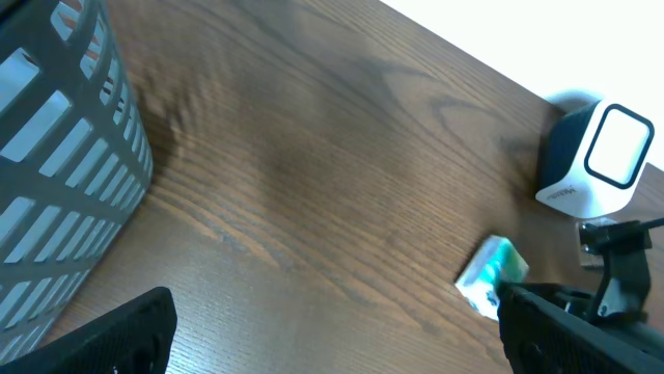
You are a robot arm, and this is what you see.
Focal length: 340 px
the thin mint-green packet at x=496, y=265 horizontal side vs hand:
Right.
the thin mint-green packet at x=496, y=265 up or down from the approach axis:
Down.
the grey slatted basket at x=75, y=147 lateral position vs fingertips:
Left: 6 in.
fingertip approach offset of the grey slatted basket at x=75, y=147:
4 in.
